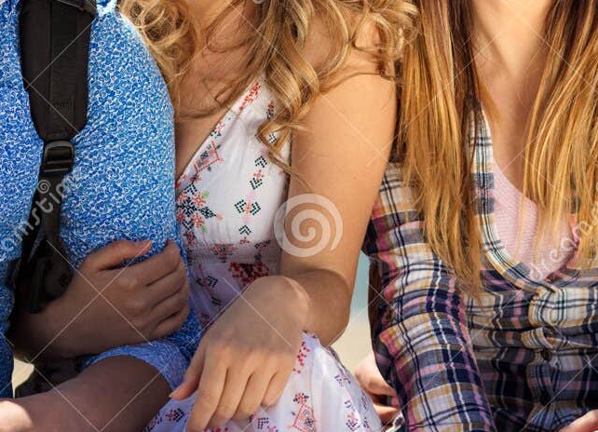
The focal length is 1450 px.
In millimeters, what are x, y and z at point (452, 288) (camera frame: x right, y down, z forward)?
(349, 165, 3311)

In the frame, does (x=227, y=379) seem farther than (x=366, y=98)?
No

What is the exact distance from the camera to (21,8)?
308cm

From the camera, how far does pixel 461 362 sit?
10.6 feet

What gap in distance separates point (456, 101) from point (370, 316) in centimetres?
56

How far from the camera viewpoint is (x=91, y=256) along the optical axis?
312 centimetres

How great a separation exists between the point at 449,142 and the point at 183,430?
0.88m

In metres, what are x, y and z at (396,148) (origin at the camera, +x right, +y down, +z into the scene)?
(0.23, -0.16, 3.38)

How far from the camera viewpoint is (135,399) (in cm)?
303

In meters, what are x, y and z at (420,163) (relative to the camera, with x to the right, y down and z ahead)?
(0.28, -0.12, 3.31)

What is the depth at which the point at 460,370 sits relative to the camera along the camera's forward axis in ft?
10.6

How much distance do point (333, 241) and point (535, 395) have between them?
0.61 metres

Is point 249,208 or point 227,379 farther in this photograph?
point 249,208

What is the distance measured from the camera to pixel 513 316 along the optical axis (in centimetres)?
336

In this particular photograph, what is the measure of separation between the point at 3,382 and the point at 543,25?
145 centimetres

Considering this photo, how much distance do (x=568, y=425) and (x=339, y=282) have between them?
585mm

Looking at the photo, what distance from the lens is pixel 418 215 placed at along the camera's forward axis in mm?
3340

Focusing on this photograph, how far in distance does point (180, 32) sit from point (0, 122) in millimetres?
604

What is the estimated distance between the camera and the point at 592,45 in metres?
3.26

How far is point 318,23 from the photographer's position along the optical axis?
11.3 ft
